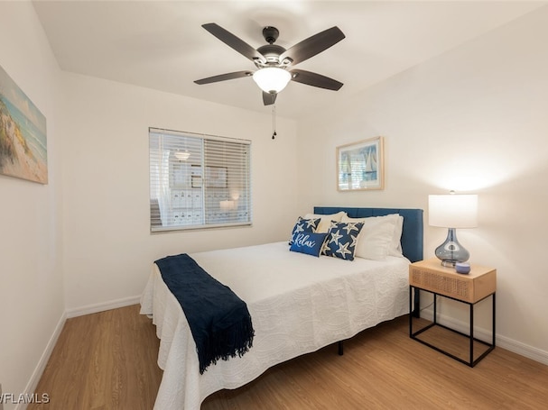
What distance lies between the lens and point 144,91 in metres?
3.05

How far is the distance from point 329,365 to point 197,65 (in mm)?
2937

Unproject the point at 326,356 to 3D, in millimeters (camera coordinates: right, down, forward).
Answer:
(416, 1206, 2016)

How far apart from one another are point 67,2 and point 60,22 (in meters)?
0.27

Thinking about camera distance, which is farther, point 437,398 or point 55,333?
point 55,333

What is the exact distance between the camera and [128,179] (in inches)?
118

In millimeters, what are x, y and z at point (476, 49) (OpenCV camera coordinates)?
(1744, -1348, 2202)

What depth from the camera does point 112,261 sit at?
2.90 m

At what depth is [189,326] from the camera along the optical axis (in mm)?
1380

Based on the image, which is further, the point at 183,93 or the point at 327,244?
the point at 183,93

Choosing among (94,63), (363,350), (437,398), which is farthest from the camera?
(94,63)

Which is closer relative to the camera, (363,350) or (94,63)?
(363,350)

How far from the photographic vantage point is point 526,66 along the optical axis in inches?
76.7

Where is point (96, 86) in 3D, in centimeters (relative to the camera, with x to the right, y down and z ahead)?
(-198, -132, 279)

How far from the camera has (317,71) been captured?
8.77ft

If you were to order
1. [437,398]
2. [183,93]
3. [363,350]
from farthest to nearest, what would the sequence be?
[183,93], [363,350], [437,398]

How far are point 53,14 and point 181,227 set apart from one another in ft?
7.58

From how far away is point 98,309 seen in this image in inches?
111

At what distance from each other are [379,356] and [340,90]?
292 centimetres

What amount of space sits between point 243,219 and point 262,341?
2425 mm

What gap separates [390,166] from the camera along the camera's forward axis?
2920 millimetres

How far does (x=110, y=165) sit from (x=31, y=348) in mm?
1902

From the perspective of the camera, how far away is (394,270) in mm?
2354
